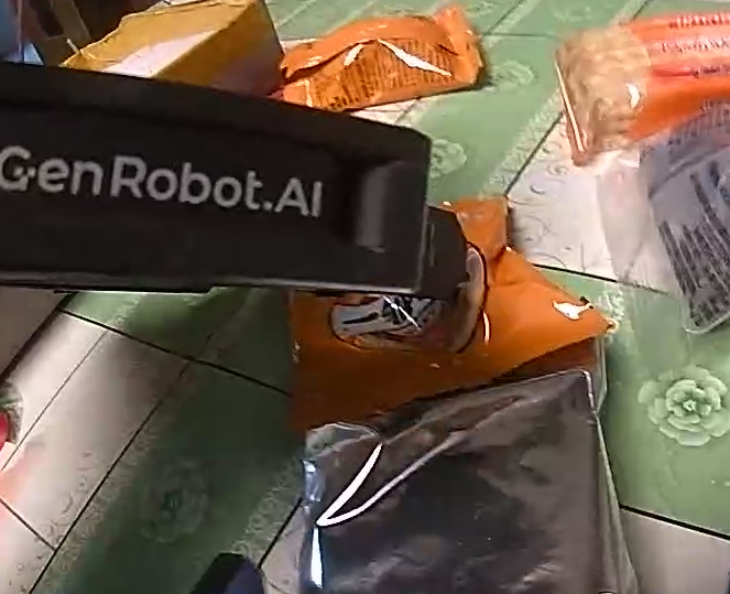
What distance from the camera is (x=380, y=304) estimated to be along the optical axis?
0.15 meters

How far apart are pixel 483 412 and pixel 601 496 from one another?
0.03 m

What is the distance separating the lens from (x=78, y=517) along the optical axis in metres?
0.17

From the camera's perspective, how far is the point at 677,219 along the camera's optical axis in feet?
0.45

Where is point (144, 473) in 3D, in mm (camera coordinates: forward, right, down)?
(170, -60, 45)

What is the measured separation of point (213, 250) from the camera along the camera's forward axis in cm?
7.4

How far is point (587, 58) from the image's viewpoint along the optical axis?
20.7 centimetres

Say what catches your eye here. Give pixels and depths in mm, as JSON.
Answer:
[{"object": "silver foil packet", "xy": [454, 591], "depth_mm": 101}]

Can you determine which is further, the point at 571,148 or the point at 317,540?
the point at 571,148

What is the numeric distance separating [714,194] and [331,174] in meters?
0.09

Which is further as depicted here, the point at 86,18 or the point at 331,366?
the point at 86,18

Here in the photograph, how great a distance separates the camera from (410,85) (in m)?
0.26

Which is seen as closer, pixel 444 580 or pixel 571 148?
pixel 444 580

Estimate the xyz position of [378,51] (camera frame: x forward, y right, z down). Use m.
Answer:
(0.260, 0.002, -0.098)

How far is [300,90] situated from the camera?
0.27 metres

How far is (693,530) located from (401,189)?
0.09 meters

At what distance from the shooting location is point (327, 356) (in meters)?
0.15

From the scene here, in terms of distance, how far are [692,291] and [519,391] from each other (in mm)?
46
